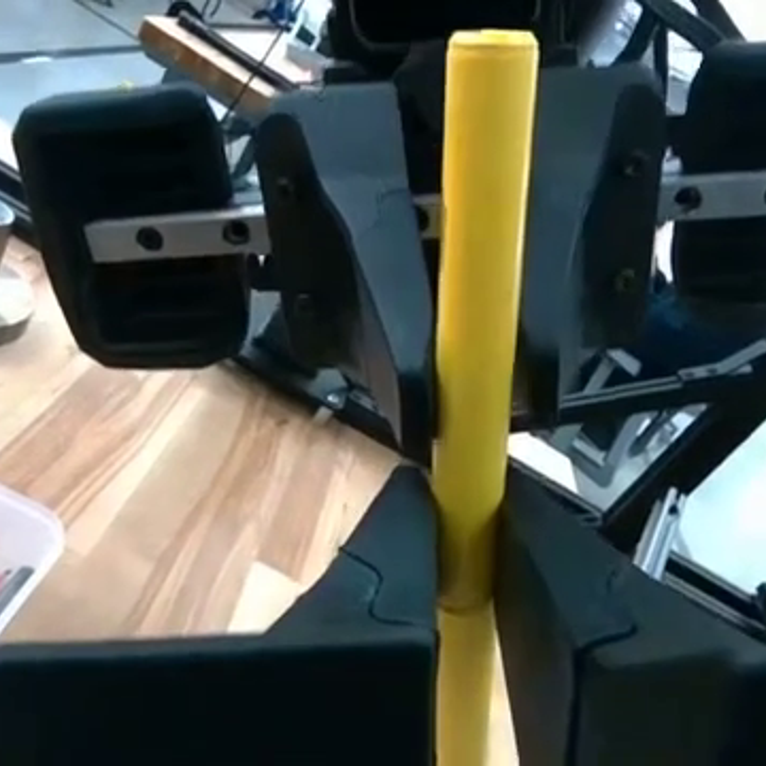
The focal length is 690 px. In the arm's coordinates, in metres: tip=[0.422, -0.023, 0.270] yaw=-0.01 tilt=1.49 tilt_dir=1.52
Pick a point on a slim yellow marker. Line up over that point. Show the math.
Slim yellow marker: pixel (488, 320)
Going straight down, the gripper lands: below the image
Offset right in the image ≈ -0.020 m
Offset up in the image ≈ -0.013 m, after correcting for the viewing angle (in raw pixels, the point is above the landing spot)
Image right, in the arm's axes = (cos(yaw), sin(yaw)) = (cos(-0.01), sin(-0.01)) = (1.000, -0.010)
Image up, in the arm's axes = (-sin(yaw), cos(yaw)) = (0.010, 1.000)
Move = offset right × image right + offset up × image up = -0.020 × (1.000, -0.010) + (-0.013) × (0.010, 1.000) = (-0.020, -0.013) m
Target = tip + move = (0.422, -0.023) + (-0.020, -0.013) = (0.402, -0.036) m
Length of the move = √((-0.020)² + (-0.013)²) = 0.024 m
Lined up before the move (within 0.02 m)? 0.024 ≥ 0.02, so no
